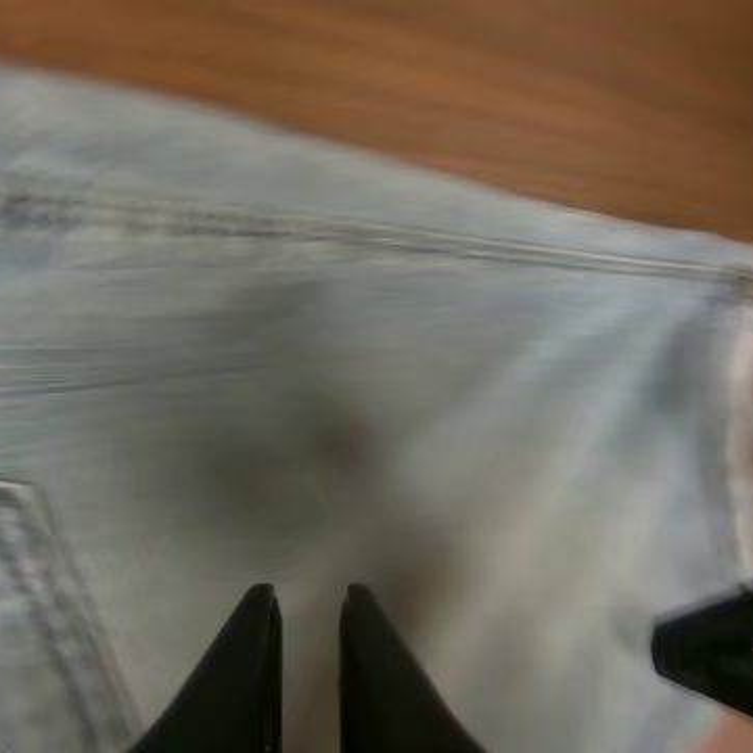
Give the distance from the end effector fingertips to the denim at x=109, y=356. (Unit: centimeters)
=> 9.6
